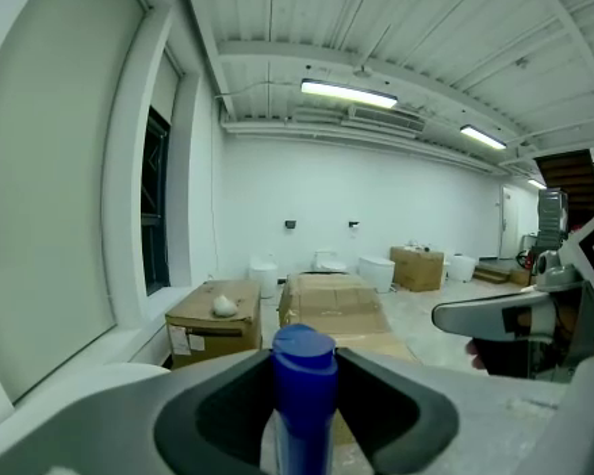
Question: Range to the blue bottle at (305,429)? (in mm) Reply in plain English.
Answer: The distance from the camera to the blue bottle at (305,429) is 77 mm.

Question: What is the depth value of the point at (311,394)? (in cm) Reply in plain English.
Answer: The range from the camera to the point at (311,394) is 7.7 cm.

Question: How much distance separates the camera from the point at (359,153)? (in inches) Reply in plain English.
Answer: In this image, the depth of the point at (359,153) is roughly 137.0 in.

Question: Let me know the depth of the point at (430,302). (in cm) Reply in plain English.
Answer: In camera coordinates, the point at (430,302) has a depth of 254.2 cm.

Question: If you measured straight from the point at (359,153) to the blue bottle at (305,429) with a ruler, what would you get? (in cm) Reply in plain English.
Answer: As the crow flies, the point at (359,153) to the blue bottle at (305,429) is 391.6 cm.

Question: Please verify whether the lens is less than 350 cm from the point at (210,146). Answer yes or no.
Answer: yes

